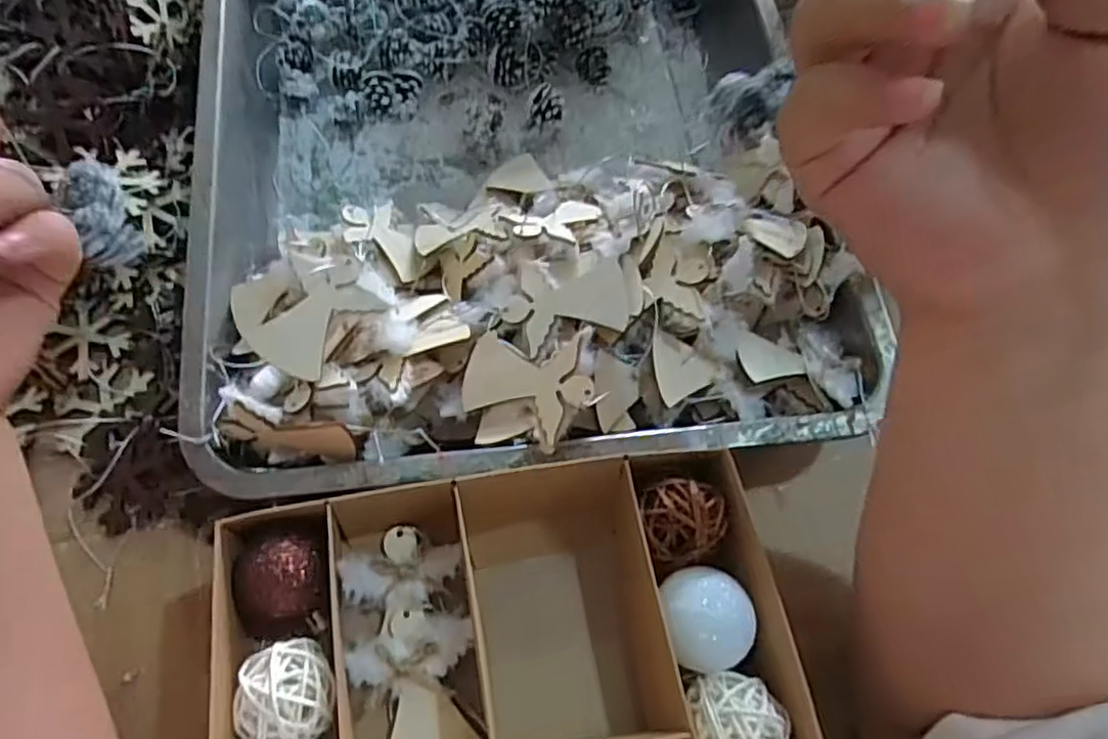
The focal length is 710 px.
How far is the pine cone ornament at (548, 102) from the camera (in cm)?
44.7
